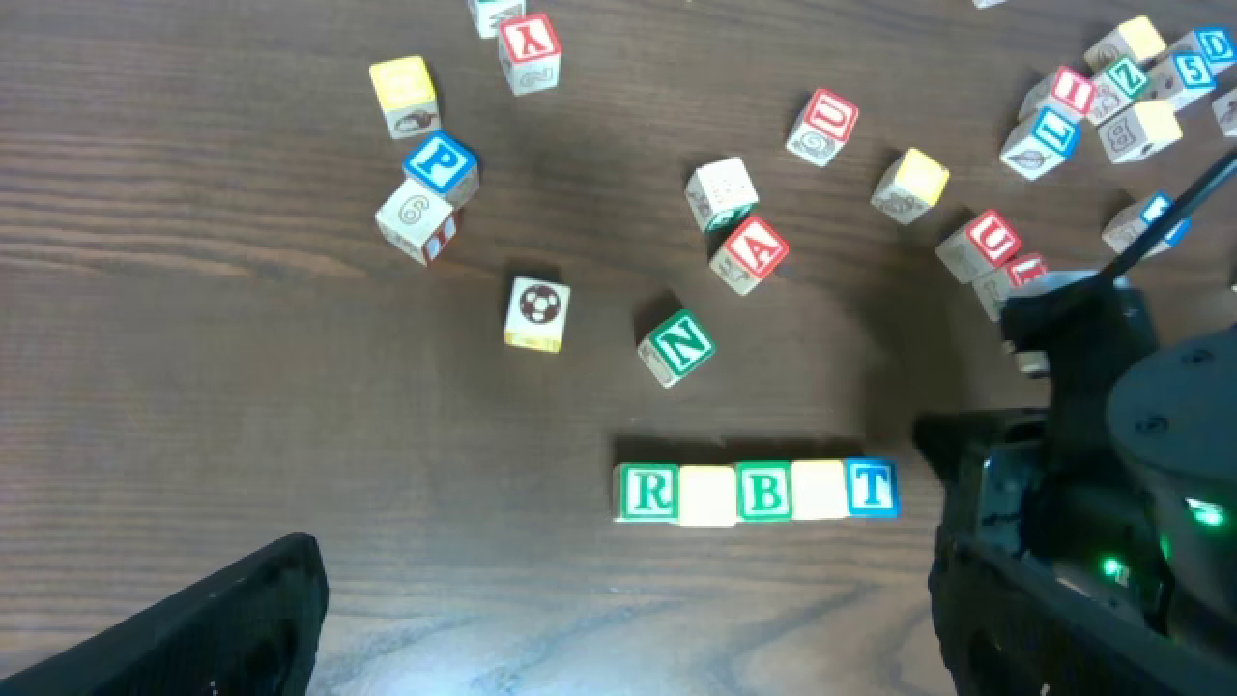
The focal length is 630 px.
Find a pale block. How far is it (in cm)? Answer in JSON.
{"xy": [530, 51], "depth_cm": 36.6}
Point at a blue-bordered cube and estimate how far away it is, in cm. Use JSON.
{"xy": [439, 163], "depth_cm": 34.0}
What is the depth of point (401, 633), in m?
0.31
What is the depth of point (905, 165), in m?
0.39
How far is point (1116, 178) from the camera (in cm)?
45.4
